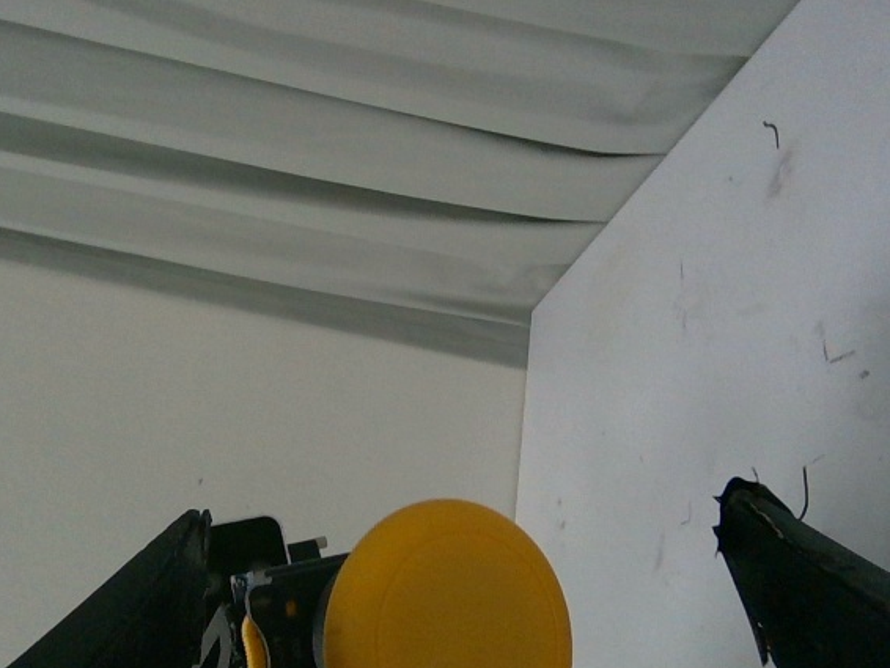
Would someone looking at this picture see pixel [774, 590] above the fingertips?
no
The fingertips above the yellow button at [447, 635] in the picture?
yes
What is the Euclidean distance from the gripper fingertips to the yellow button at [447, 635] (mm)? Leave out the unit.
25
